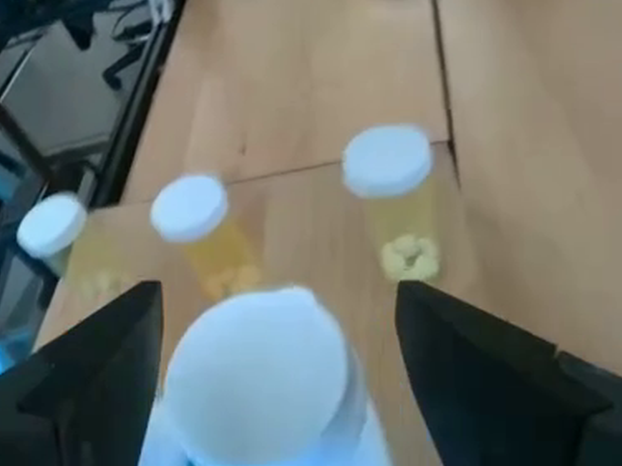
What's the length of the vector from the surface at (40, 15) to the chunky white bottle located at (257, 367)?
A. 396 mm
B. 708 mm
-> B.
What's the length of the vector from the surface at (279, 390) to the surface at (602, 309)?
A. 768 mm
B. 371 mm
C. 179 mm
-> C.
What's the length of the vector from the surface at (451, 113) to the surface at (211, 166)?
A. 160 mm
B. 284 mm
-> A.
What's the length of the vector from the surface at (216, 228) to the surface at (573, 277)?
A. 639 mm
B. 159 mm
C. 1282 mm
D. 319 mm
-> B.
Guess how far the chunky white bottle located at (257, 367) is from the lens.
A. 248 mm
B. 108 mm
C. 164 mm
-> B.
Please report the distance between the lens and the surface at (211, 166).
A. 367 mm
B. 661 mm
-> A.
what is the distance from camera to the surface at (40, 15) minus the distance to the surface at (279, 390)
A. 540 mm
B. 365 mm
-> A.
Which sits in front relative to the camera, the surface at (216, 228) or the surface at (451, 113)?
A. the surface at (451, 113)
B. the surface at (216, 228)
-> B.
